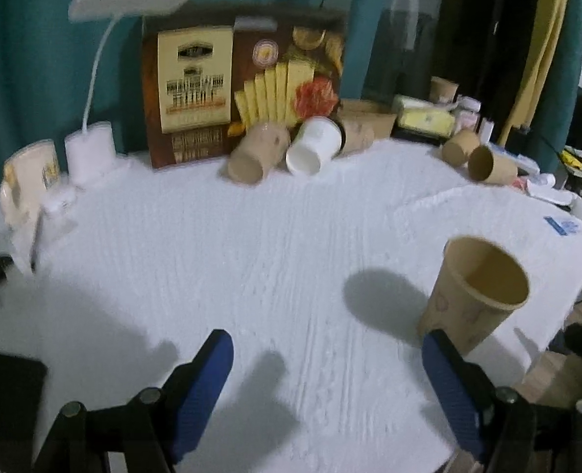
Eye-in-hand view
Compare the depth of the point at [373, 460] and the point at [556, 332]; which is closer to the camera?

The point at [373, 460]

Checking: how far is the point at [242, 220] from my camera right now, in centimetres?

Approx. 34.3 cm

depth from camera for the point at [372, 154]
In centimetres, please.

Approx. 52.8 cm

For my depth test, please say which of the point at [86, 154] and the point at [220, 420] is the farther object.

The point at [86, 154]

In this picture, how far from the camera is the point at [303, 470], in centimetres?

Approx. 14.3 cm

